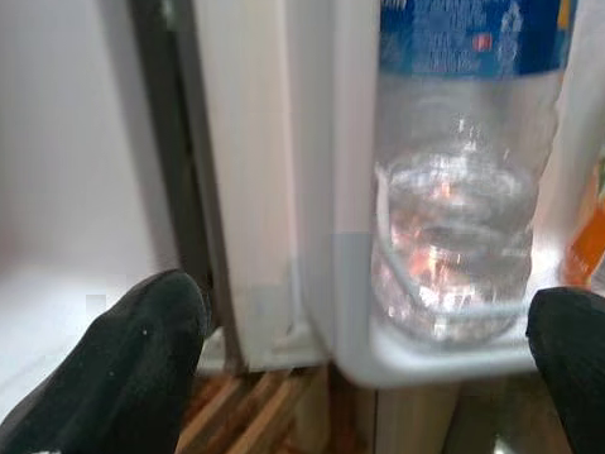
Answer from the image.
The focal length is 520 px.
distance from the spot at pixel (145,385) to the spot at pixel (139,324) (metres): 0.009
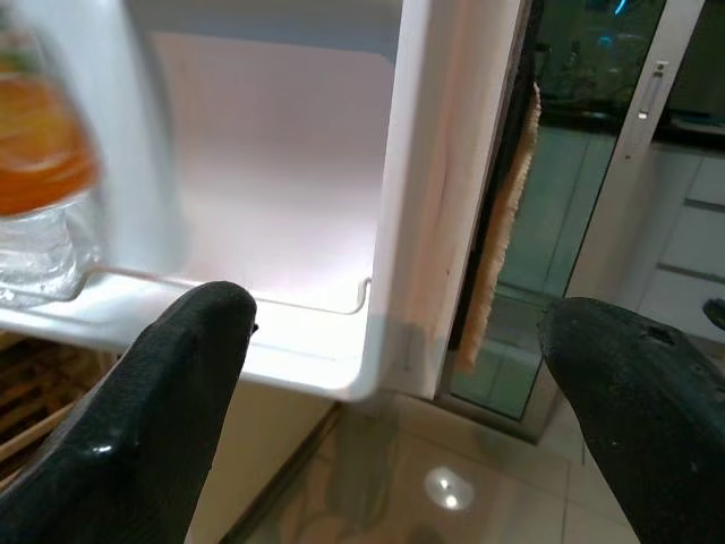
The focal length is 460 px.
distance from the spot at pixel (495,57) to the spot at pixel (150,333) (metres): 0.223
